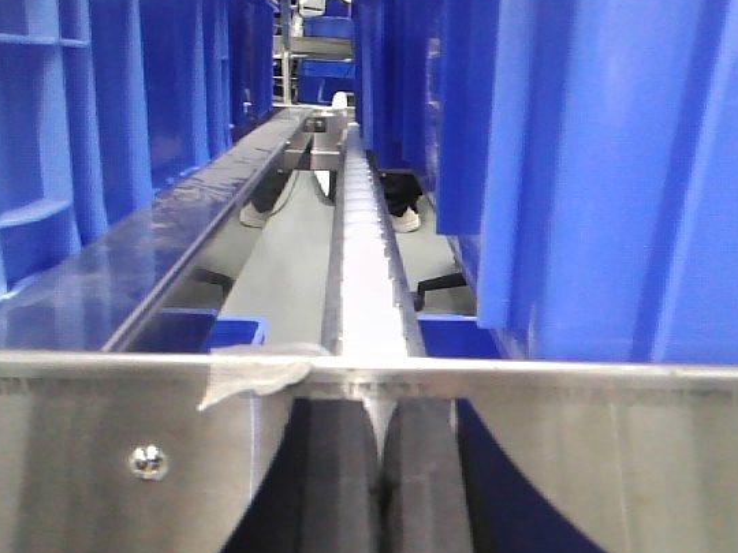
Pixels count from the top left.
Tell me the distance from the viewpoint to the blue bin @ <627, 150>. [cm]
17.3

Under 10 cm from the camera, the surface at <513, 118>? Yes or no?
No.

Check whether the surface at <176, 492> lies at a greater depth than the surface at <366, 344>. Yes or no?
No.

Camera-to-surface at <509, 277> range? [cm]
21.5

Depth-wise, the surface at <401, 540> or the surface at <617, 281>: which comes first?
surface at <401, 540>

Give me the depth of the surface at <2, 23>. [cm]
21.2

